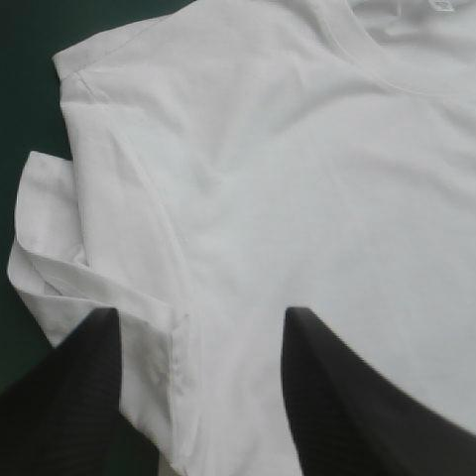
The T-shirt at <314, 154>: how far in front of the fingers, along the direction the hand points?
21.1 cm.

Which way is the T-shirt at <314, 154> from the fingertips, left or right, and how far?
7.4 cm right.

